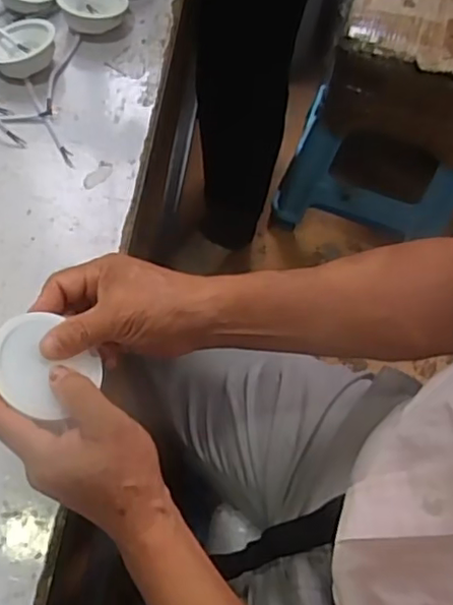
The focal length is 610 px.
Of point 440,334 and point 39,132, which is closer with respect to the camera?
point 440,334

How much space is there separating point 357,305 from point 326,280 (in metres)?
0.03

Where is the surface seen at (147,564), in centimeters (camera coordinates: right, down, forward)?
(-4.5, 14.8, 34.7)

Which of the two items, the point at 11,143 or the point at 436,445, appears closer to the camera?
the point at 436,445

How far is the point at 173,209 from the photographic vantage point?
129.4 cm

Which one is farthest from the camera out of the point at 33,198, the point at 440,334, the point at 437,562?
the point at 33,198

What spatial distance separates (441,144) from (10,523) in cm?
97.0

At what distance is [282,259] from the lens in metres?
1.44

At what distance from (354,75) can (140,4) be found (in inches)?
19.34

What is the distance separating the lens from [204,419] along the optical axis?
0.62 meters

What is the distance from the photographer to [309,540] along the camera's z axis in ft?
1.49

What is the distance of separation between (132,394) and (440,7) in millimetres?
818

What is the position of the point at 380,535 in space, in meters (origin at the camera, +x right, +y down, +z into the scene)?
(0.082, 0.125, 0.341)

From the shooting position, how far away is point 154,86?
598 mm

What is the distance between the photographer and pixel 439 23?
3.304ft

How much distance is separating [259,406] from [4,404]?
0.29m

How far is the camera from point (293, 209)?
137.3 cm

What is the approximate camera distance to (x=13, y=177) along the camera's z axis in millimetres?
538

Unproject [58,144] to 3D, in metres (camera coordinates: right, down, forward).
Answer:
(-0.158, -0.148, 0.554)

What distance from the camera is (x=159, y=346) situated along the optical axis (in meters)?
0.41

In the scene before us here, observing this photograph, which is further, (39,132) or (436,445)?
(39,132)

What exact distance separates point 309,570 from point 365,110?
33.41 inches

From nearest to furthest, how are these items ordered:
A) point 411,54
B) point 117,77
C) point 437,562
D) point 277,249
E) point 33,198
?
point 437,562, point 33,198, point 117,77, point 411,54, point 277,249
